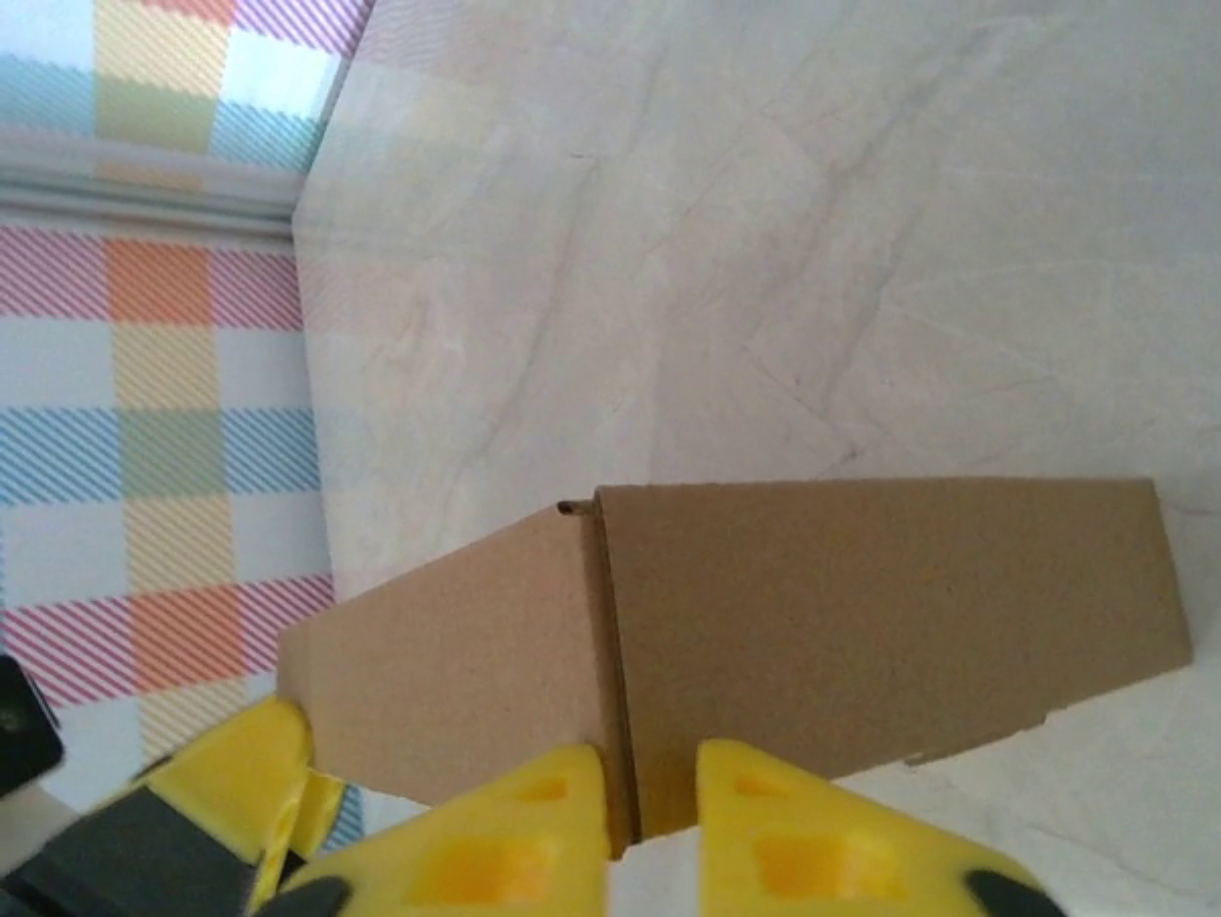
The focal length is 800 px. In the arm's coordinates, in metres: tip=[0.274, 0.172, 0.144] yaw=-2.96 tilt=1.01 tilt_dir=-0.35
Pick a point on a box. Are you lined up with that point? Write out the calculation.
Box: at (836, 625)
Spot straight below the gripper: (812, 741)
Offset right in the picture ≈ -0.001 m
Offset up in the picture ≈ 0.014 m
Picture right, in the arm's axes = (cos(yaw), sin(yaw)) = (cos(-2.96), sin(-2.96)) = (-0.984, -0.181)
Picture up, in the arm's axes = (-sin(yaw), cos(yaw)) = (0.181, -0.984)
Move = offset right × picture right + offset up × picture up = -0.001 × (-0.984, -0.181) + 0.014 × (0.181, -0.984) = (0.004, -0.014) m
Target = tip + move = (0.274, 0.172) + (0.004, -0.014) = (0.278, 0.158) m
Length of the move = √(0.004² + (-0.014)²) = 0.015 m
Lined up (within 0.02 m)? 0.015 < 0.02, so yes
